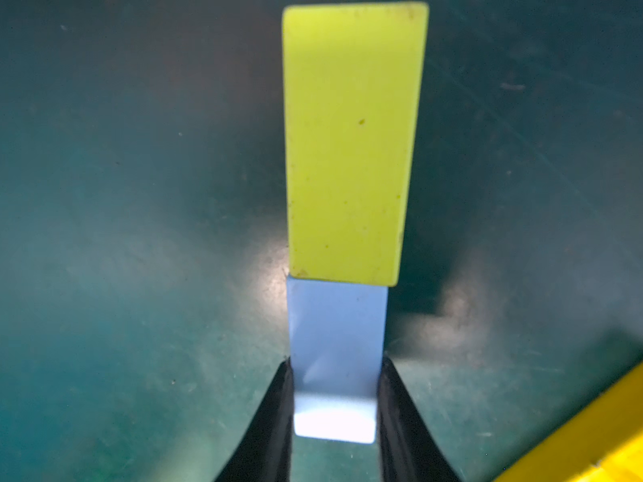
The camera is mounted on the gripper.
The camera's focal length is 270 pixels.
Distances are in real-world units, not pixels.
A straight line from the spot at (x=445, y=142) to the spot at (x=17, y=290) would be 17cm long.
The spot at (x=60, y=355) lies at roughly 13cm from the camera.
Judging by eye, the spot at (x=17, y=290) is 12cm from the camera.
